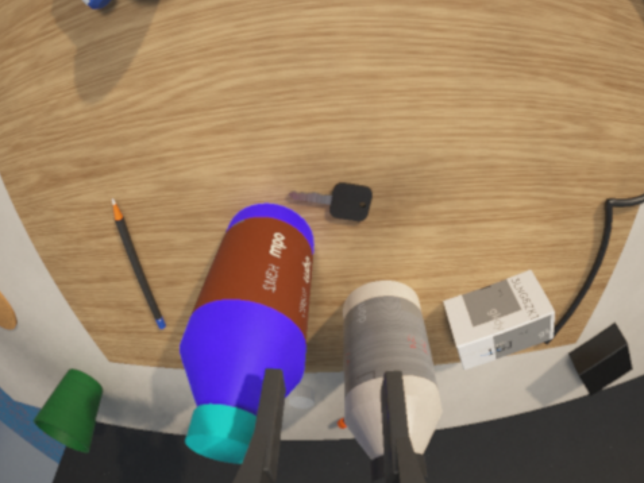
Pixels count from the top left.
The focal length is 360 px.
(1) depth from camera for the pen seen at (137,266)
(in mm)
Solution: In camera coordinates, the pen seen at (137,266) has a depth of 238 mm.
(2) Am I right that the bottle seen at (247,325) is closer to the camera than the key seen at (342,200), or not?
Solution: yes
(3) Point (583,61) or the cap seen at (301,397), which one's closer?
Solution: Between the cap seen at (301,397) and point (583,61), the one that comes first in depth is point (583,61).
(4) Camera-to-point (91,412) range in mm?
Solution: The depth of point (91,412) is 333 mm.
